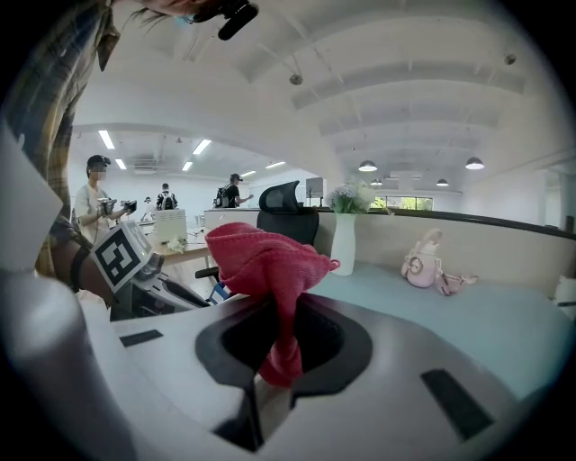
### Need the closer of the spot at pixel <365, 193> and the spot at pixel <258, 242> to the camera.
The spot at pixel <258, 242>

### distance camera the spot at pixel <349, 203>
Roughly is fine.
0.43 meters

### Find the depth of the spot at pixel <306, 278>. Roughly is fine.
0.10 meters

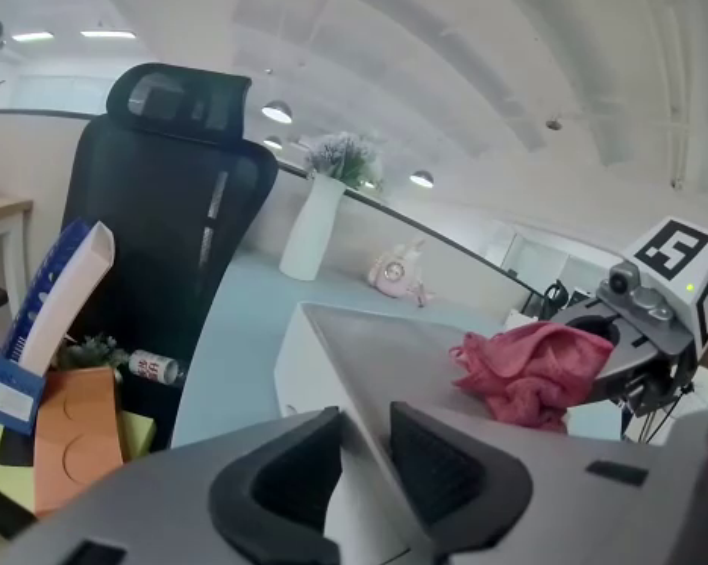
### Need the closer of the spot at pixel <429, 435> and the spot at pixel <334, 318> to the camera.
The spot at pixel <429, 435>

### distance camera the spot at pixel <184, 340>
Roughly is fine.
0.45 meters

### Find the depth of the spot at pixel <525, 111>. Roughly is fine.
2.38 meters

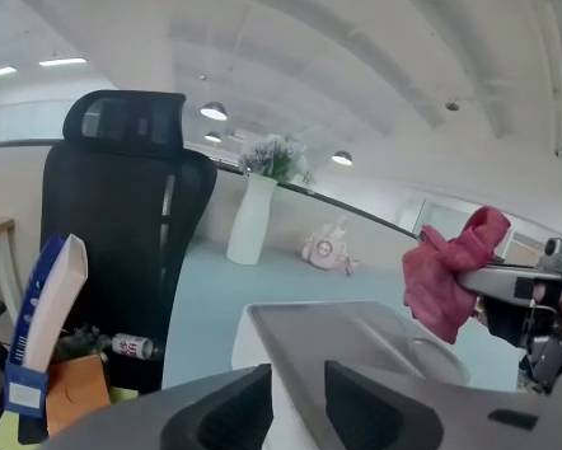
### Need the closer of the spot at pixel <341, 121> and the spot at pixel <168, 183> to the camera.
The spot at pixel <168, 183>

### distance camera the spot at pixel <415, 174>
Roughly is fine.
3.50 meters

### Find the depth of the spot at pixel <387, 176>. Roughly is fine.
4.04 meters

